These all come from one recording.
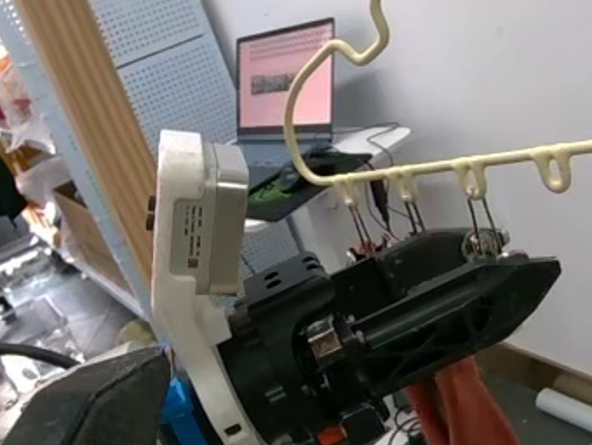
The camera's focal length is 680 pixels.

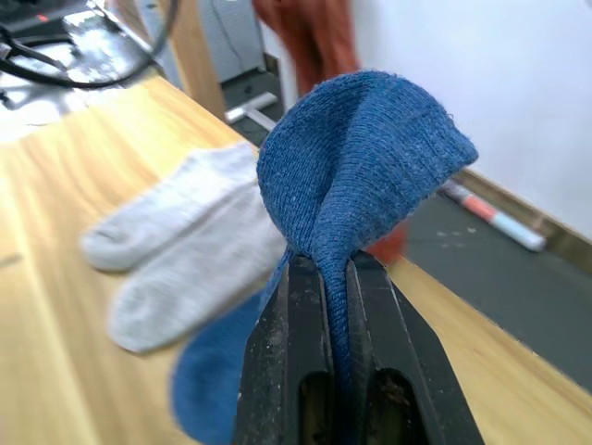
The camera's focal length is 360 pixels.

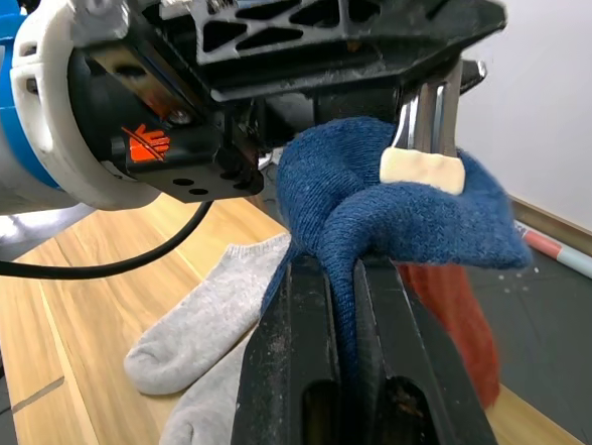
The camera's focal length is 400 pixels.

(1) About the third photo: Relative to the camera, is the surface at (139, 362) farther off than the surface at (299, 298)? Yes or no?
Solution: yes
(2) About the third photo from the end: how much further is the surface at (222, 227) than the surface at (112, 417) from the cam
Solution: 13.8 centimeters
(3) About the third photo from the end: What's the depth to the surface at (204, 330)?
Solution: 22.6 centimeters
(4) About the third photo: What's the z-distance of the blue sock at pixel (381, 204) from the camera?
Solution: 8.7 centimeters
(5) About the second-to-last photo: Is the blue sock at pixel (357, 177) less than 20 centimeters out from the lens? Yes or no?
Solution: yes
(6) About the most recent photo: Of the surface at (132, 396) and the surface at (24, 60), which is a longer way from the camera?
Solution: the surface at (132, 396)
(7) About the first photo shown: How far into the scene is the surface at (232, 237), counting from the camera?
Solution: 22.2 centimeters
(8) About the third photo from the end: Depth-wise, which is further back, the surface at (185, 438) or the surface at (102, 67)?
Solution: the surface at (102, 67)
